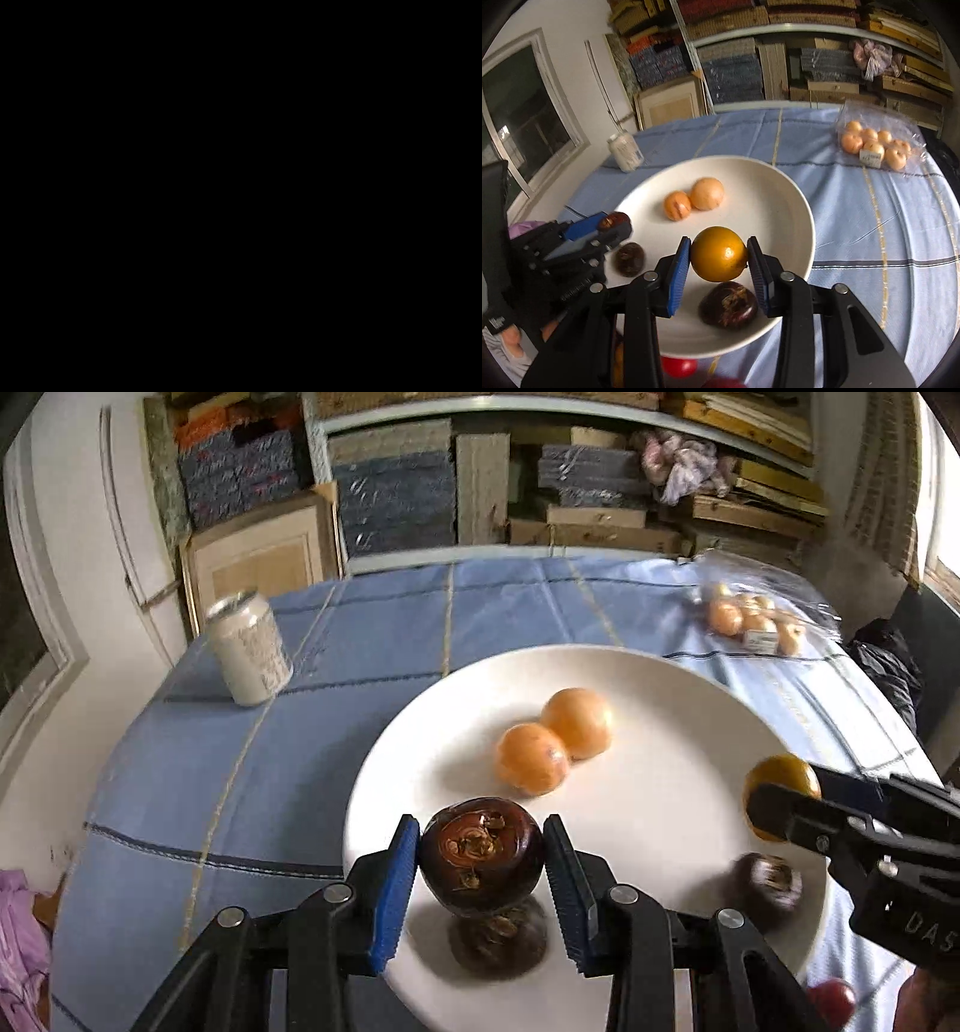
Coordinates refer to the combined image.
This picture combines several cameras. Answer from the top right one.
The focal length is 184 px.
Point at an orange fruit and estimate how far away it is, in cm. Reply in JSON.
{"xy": [720, 258], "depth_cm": 9.9}
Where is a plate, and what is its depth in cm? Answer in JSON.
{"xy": [780, 191], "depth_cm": 20.1}
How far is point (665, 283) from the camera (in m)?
0.07
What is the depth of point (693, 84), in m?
1.05
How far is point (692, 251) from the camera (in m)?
0.11
